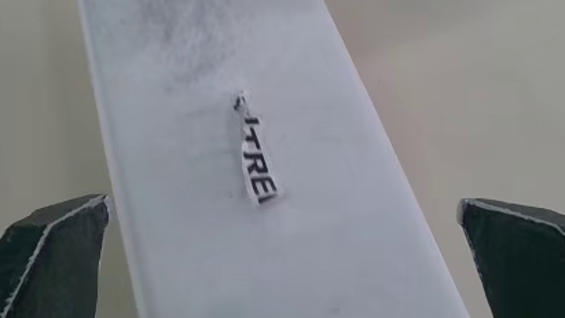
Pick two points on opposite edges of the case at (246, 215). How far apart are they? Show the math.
Physical size ≈ 9.7 cm
Edges: (124, 242), (406, 180)
Size in pixels = √((406 − 124)² + (242 − 180)²) = 289 px
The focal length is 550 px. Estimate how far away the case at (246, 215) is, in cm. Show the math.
Depth = focal length × physical size / size in pixels = 550 × 9.7 / 289 = 18.5 cm
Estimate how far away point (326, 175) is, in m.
0.19
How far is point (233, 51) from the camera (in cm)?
21.4
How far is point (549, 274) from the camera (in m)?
0.07
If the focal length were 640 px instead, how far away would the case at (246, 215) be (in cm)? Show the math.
Depth = focal length × physical size / size in pixels = 640 × 9.7 / 289 = 21.5 cm
